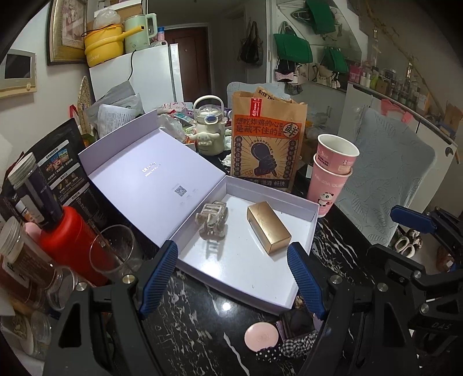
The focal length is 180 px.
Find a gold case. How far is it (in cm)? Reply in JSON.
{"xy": [268, 230], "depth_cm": 31.3}
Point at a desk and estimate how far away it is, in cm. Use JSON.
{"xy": [202, 324], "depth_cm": 22.7}
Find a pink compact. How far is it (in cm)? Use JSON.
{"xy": [261, 336], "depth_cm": 19.4}
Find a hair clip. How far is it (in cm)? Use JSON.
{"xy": [213, 221], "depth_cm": 30.7}
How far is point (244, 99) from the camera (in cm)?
29.3
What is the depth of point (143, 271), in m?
0.079
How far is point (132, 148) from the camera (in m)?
0.352
